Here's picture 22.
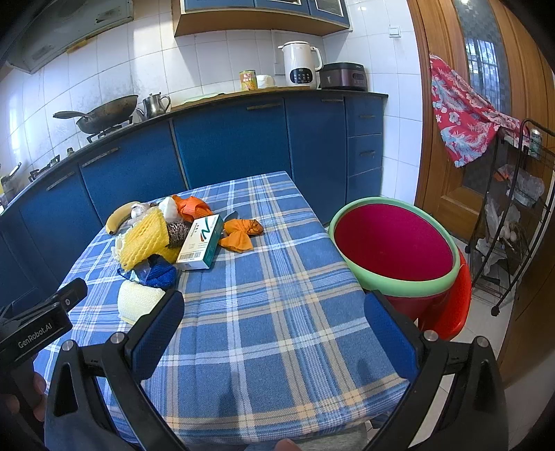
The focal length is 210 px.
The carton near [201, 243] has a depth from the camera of 11.2 inches.
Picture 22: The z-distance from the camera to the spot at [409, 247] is 15.8 inches.
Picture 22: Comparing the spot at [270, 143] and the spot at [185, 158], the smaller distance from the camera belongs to the spot at [185, 158].
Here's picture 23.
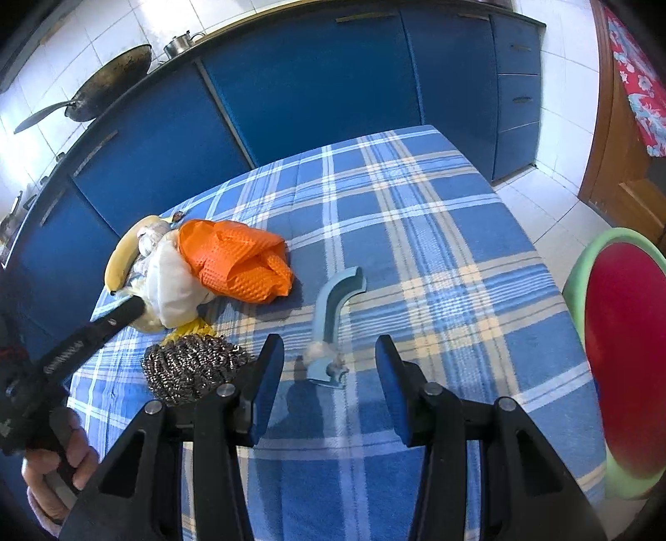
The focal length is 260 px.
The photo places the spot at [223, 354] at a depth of 5.0 inches.
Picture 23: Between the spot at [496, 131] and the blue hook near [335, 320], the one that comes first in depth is the blue hook near [335, 320].
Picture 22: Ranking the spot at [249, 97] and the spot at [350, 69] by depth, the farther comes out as the spot at [350, 69].
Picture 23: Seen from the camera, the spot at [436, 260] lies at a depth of 6.2 inches.
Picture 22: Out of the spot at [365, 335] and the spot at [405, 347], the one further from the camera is the spot at [365, 335].
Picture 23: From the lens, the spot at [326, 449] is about 4.3 inches away.
